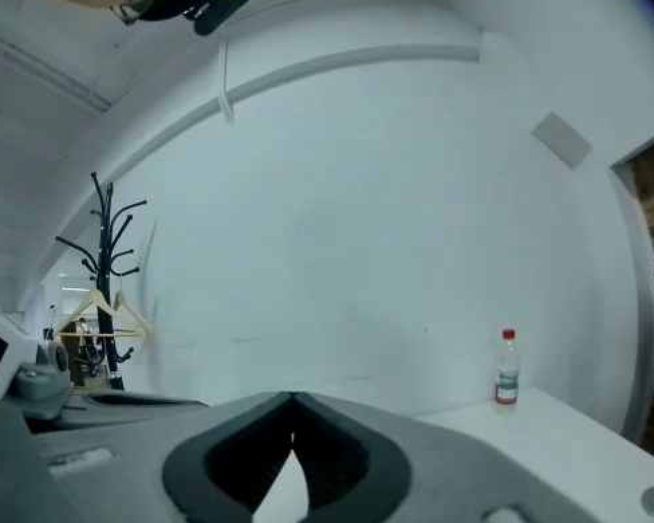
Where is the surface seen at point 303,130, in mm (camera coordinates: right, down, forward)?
(-77, -515, 735)

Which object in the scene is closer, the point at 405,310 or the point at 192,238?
the point at 405,310

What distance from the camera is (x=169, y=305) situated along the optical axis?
695mm

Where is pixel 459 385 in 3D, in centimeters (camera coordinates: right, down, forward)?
(40.5, 34.8, 49.2)

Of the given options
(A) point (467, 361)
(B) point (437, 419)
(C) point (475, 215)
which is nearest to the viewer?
(B) point (437, 419)

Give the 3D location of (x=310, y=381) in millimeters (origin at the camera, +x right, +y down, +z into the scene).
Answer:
(-43, 370, 559)

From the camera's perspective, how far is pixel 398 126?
2.233ft

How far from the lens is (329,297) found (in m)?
0.604

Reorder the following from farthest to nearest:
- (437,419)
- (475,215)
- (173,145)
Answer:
(173,145) → (475,215) → (437,419)

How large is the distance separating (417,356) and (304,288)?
390 millimetres

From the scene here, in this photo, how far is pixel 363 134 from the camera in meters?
0.692

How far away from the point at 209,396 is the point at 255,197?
79.1cm

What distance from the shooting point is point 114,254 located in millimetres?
822

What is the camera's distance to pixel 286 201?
68.6 cm

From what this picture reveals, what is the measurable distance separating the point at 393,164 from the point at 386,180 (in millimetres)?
68

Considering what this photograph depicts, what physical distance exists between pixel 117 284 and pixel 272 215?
0.999 m

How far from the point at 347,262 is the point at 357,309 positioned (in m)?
0.143

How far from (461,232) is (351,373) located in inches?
21.18

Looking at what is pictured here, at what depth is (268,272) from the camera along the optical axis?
0.647 m

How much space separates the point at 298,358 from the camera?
1.902ft

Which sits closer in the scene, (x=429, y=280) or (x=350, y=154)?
(x=429, y=280)

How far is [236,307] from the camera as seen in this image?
64.3 cm
